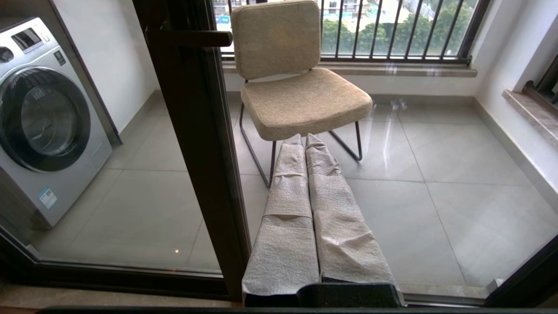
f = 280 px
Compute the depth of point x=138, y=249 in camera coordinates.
128.3 cm

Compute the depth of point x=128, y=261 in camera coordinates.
124.4 cm

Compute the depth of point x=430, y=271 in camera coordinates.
116.3 cm

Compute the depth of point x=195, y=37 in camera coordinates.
36.2 cm

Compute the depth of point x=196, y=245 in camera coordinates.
126.1 cm

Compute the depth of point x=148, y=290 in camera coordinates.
110.6 cm

